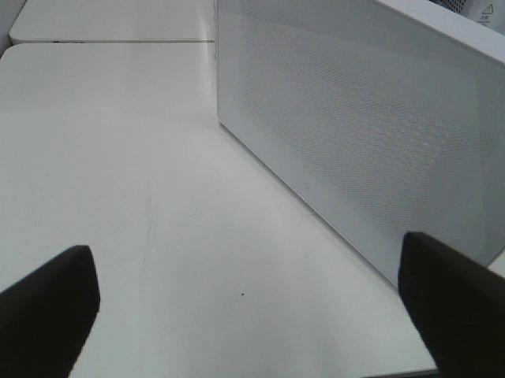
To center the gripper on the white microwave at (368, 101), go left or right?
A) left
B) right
B)
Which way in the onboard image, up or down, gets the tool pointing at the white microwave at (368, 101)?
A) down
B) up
B)
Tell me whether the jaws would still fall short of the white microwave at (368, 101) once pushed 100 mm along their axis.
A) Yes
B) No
A)
